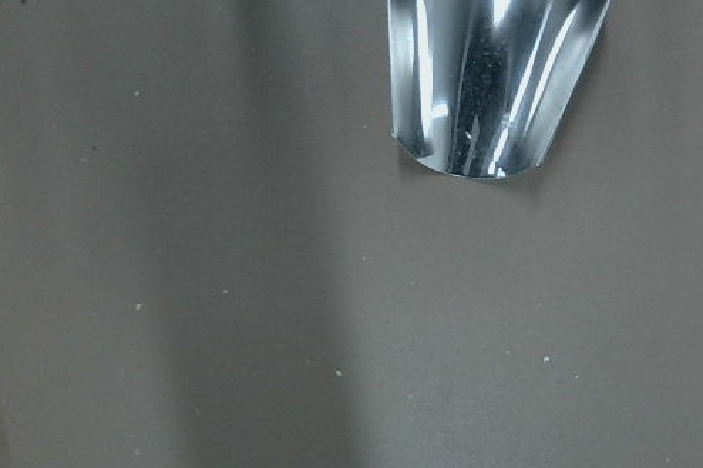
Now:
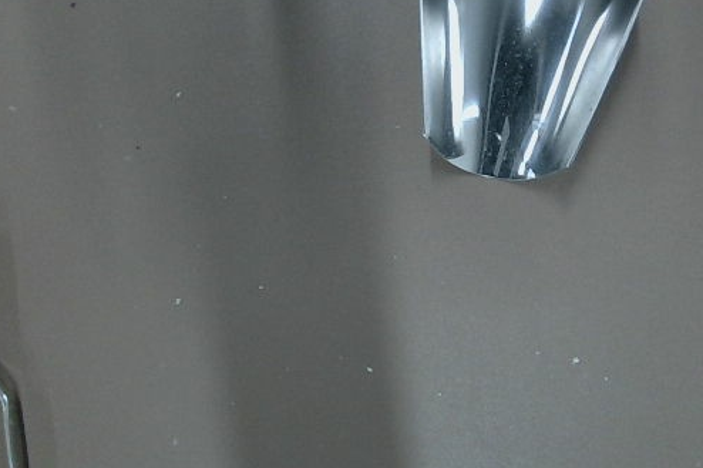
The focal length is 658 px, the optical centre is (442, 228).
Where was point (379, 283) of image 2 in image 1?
[347, 285]
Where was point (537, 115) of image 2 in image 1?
[506, 115]
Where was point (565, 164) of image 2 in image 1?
[535, 163]
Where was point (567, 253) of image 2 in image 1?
[537, 253]
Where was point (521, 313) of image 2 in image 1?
[492, 313]
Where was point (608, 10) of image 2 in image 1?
[576, 8]
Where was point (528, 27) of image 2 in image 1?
[497, 26]
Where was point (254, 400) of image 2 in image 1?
[219, 407]
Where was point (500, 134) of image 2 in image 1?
[469, 133]
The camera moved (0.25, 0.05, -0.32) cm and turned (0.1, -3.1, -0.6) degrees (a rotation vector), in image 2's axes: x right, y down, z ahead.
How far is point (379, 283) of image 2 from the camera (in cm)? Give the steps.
In image 1: (347, 285)
Lens distortion: small
With the camera's turn undone = (347, 285) rotated by (-0.1, 3.1, 0.6) degrees = (382, 285)
Disparity in x = 382 - 379 = 3 px, too small to triangulate
Depth ≈ 31.9 cm
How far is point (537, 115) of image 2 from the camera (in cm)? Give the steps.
In image 1: (506, 115)
Lens distortion: small
With the camera's turn undone = (506, 115) rotated by (-0.1, 3.1, 0.6) degrees = (543, 116)
Disparity in x = 543 - 537 = 6 px, too small to triangulate
Depth ≈ 29.0 cm
